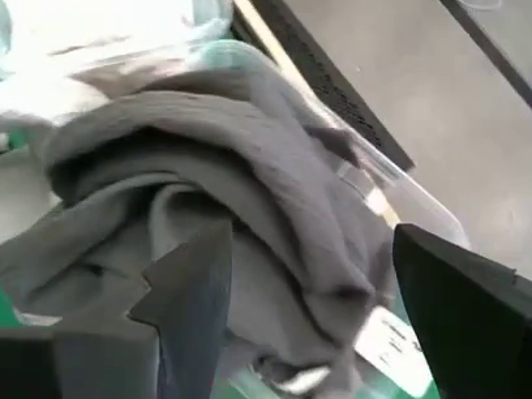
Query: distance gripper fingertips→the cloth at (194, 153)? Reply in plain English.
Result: The straight-line distance between the gripper tips and the cloth at (194, 153) is 12.2 centimeters.
